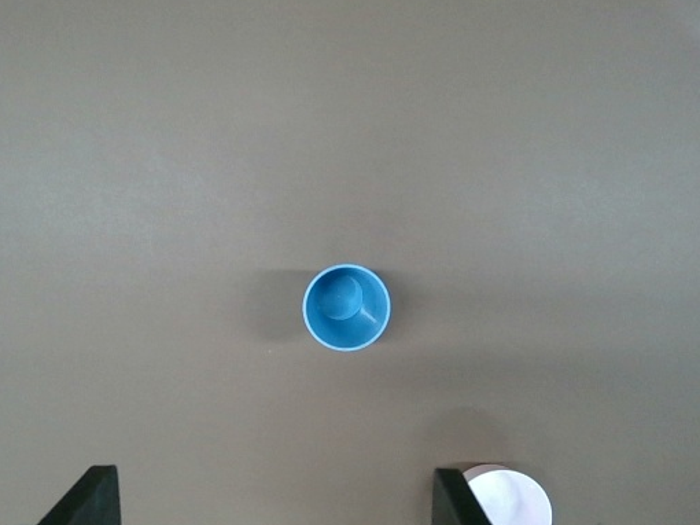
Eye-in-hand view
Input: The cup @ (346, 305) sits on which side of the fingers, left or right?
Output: right
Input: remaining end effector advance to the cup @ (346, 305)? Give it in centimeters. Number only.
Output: 44.1
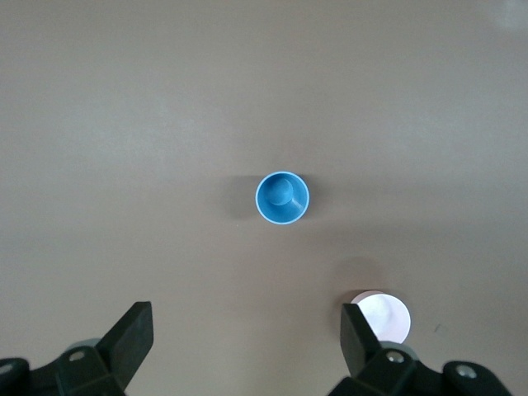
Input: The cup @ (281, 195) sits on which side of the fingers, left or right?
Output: right
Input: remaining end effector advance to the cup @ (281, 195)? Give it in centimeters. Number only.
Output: 43.4
